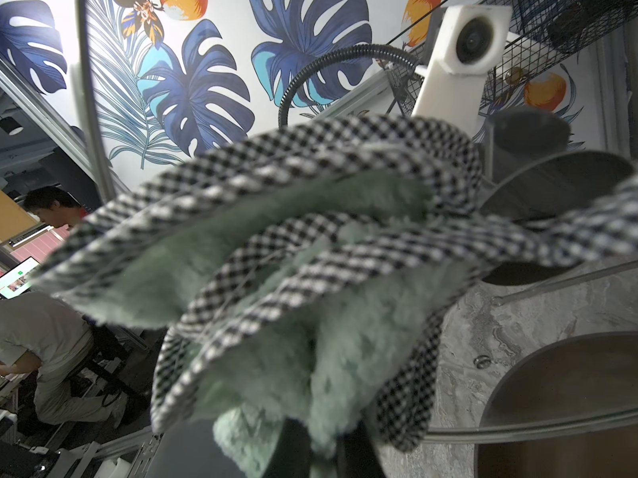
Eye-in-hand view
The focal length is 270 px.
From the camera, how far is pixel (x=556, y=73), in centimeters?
Roughly 53 cm
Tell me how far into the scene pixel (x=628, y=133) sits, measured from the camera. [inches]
Roughly 22 in
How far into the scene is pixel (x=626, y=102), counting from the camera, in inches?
Roughly 21 in
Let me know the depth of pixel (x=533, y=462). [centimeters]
Roughly 29 cm
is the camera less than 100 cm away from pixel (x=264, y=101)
Yes
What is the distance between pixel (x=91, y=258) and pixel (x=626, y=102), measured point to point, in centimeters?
Roughly 86 cm
